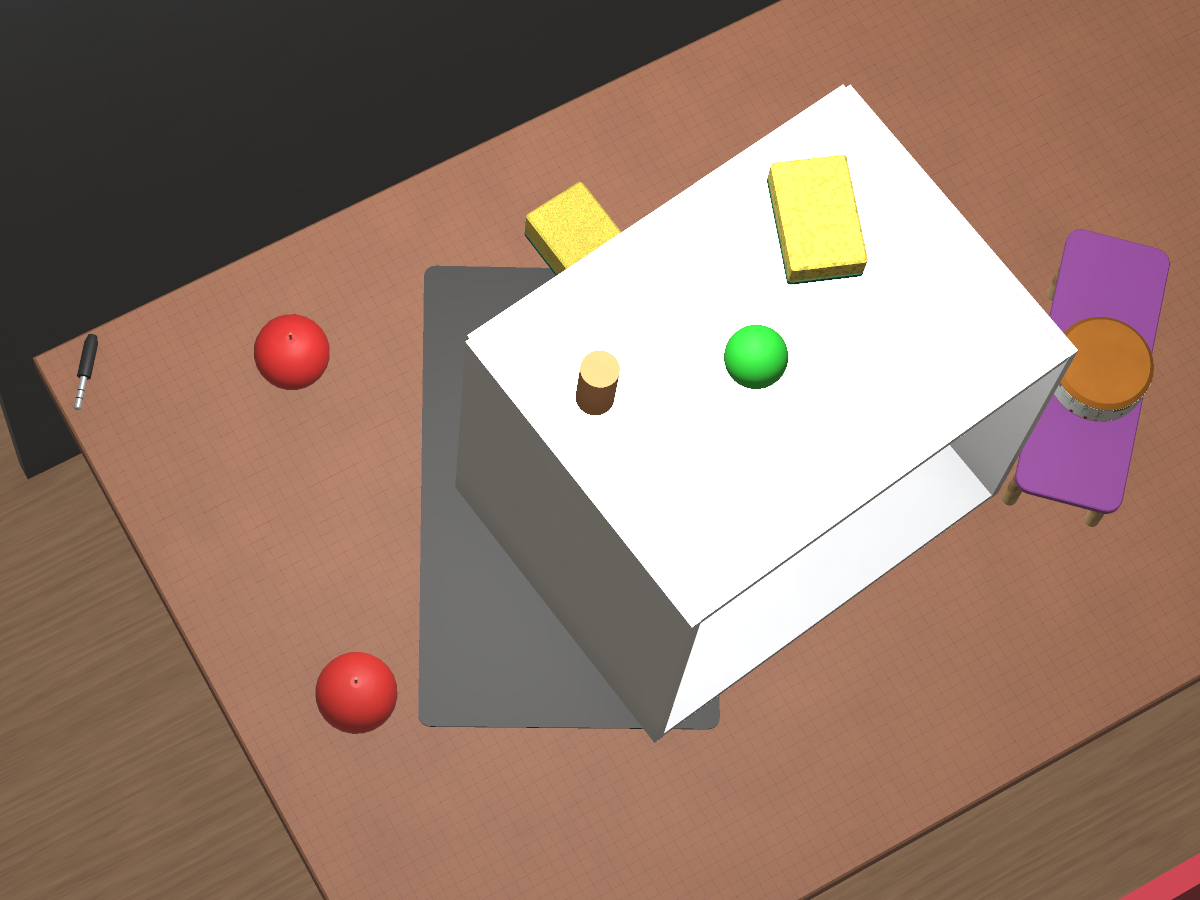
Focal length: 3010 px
Q: Calculate the distance from the sponge near (817, 219) to the spot at (303, 385). Use m. A rough figure will do. Reply in plain English.
A: It comes to 0.5 m.
Q: Calculate the distance from the cylinder near (597, 382) to the plug near (85, 367). Use m. A rough figure will do. Reply in plain English.
A: It comes to 0.6 m.
Q: Calculate the distance from the spot at (982, 688) to the ball near (756, 356). Use m. A rough figure will do. Reply in plain English.
A: It comes to 0.5 m.
Q: Calculate the distance from the spot at (1092, 303) to the spot at (1161, 171). Use m. A rough figure will do. Reply in plain English.
A: It comes to 0.2 m.
Q: Calculate the distance from the spot at (957, 447) to the spot at (550, 270). Use m. A rough figure will do. Reply in plain English.
A: It comes to 0.4 m.
Q: Camera distance of the plug near (85, 367)? Use m. A rough figure will do. Reply in plain English.
A: Around 2.6 m.
Q: Depth-wise, the cylinder near (597, 382) or the spot at (1092, 303): which comes first? Reply in plain English.
A: Going with the cylinder near (597, 382).
